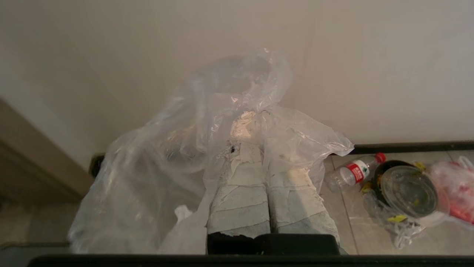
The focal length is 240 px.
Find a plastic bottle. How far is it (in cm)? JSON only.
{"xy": [351, 173], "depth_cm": 72.8}
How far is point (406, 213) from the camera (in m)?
0.646
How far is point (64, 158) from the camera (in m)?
0.657
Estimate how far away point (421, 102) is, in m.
0.658
